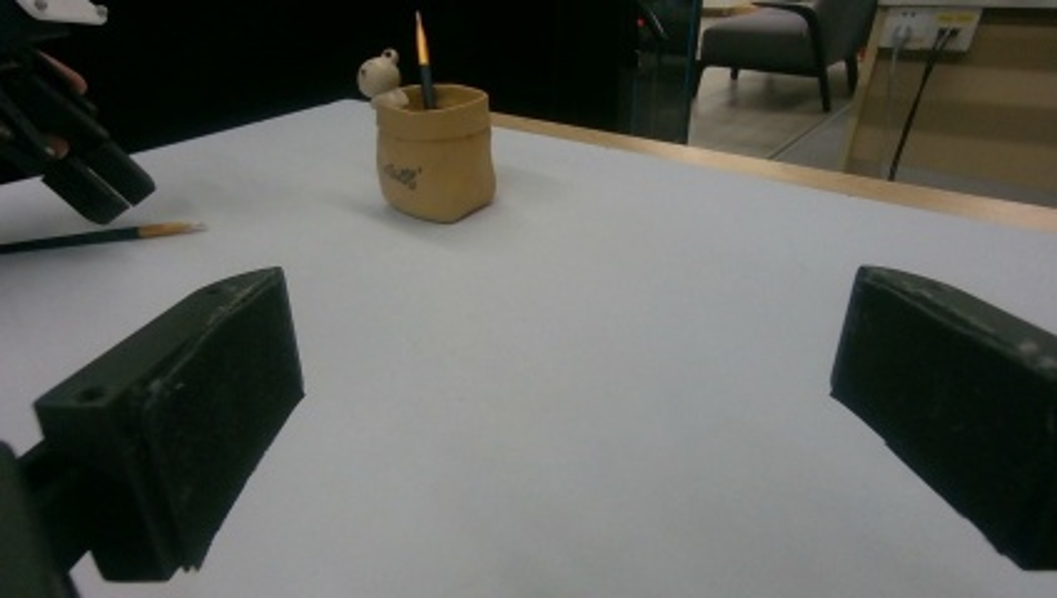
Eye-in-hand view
To grasp the tan pot, the gripper must open about 7.6 cm.
The distance between the lens and the tan pot is 34.4 cm.
